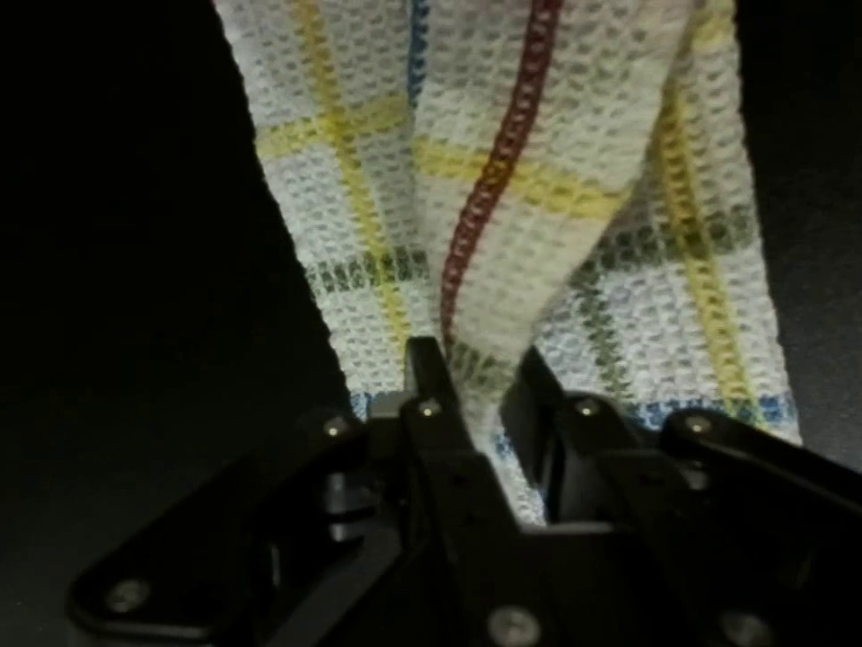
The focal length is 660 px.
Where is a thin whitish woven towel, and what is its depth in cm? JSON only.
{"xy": [500, 149], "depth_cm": 14.3}
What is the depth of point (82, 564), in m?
0.333
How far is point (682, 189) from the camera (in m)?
0.146
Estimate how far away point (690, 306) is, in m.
0.156
